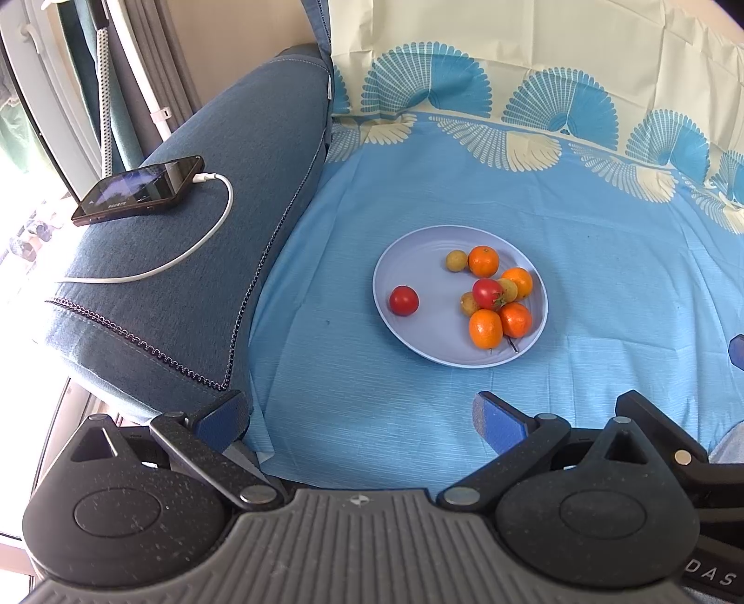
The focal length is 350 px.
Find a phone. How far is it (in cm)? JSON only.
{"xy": [148, 189], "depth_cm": 26.8}
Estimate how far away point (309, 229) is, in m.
0.44
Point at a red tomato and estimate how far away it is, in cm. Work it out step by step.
Position in the image: (404, 300)
Edges: (388, 300), (418, 300)
Size in pixels = 418 - 388 = 30 px
True size ≈ 3.0 cm
Distance = focal length × true size / size in pixels = 350 × 3.0 / 30 = 35.0 cm
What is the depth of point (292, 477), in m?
0.28
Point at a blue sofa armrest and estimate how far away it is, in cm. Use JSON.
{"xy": [161, 343], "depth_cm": 23.0}
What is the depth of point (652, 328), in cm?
32.3
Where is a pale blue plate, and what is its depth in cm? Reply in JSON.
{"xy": [435, 332], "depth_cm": 34.8}
